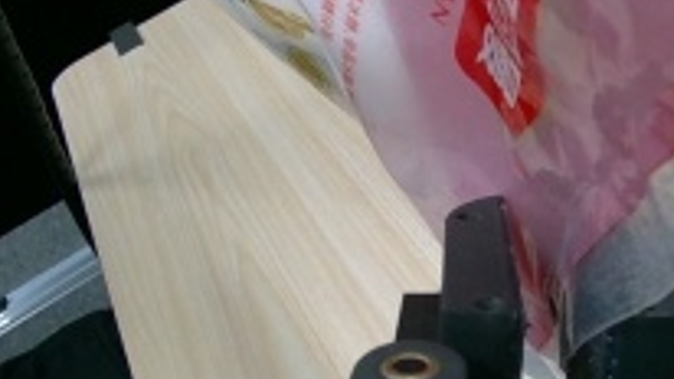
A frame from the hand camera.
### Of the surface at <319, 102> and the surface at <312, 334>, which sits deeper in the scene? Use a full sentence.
Of the pair the surface at <319, 102> and the surface at <312, 334>, the one farther out is the surface at <319, 102>.

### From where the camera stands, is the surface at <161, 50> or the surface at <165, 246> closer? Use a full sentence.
The nearer to the camera, of the surface at <161, 50> and the surface at <165, 246>, is the surface at <165, 246>.

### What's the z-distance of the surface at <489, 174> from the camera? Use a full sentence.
By my estimate, the surface at <489, 174> is 11.6 centimeters from the camera.

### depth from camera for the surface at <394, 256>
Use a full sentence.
From where the picture was taken, the surface at <394, 256> is about 32.1 centimeters away.

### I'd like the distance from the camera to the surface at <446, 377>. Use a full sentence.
The distance from the camera to the surface at <446, 377> is 7.0 centimeters.

